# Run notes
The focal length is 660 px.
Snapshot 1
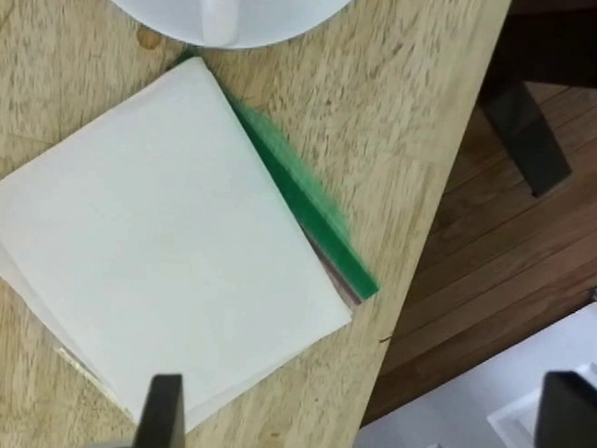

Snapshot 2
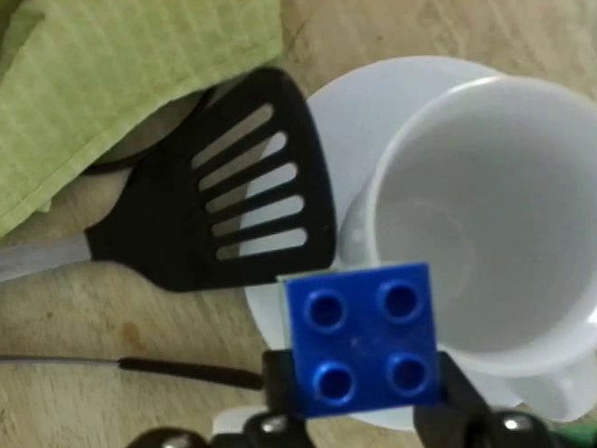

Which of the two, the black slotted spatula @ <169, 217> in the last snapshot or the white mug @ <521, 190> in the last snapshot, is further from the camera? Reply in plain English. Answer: Of the black slotted spatula @ <169, 217> in the last snapshot and the white mug @ <521, 190> in the last snapshot, the camera is farther from the black slotted spatula.
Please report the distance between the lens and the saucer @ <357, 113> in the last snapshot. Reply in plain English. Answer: From where the picture was taken, the saucer @ <357, 113> in the last snapshot is about 30.7 centimetres away.
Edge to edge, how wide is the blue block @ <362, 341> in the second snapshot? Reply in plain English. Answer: The span of the blue block @ <362, 341> in the second snapshot from edge to edge is 3.3 centimetres.
